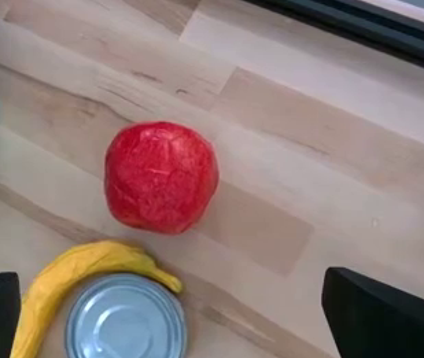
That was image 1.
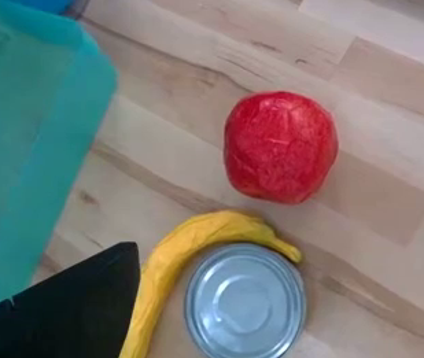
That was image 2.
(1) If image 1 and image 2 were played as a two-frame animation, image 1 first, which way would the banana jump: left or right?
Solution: right
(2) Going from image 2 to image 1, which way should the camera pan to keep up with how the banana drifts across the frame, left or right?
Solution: left
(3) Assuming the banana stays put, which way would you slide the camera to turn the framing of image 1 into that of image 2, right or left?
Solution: left
